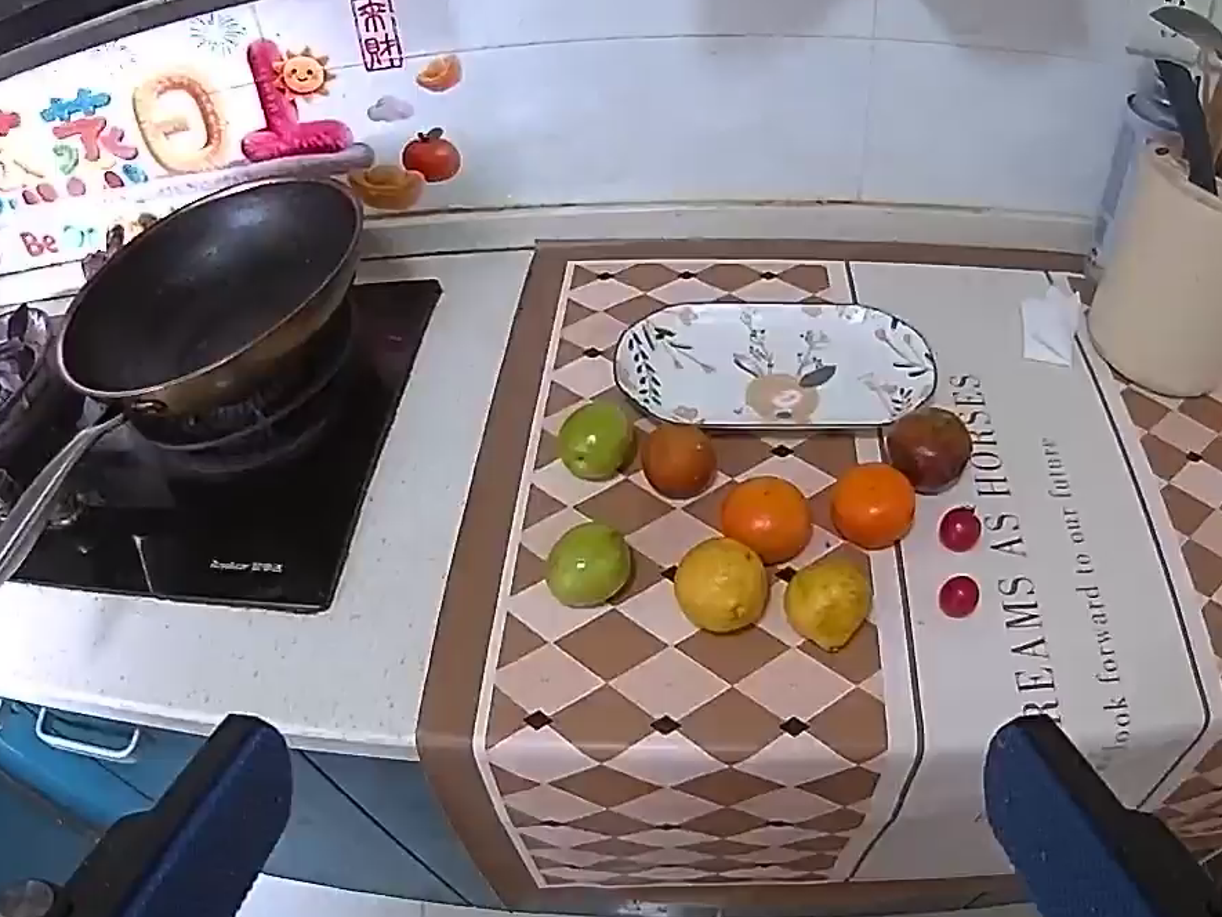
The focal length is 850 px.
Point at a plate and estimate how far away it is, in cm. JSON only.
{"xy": [754, 366], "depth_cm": 74.0}
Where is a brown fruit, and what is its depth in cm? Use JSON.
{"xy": [931, 441], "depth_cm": 61.0}
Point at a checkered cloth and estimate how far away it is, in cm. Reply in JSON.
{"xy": [646, 746], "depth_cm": 52.5}
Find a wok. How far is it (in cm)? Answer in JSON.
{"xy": [180, 329], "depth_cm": 73.7}
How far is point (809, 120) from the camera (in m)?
0.778
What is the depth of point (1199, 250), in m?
0.587
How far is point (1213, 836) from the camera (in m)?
0.646
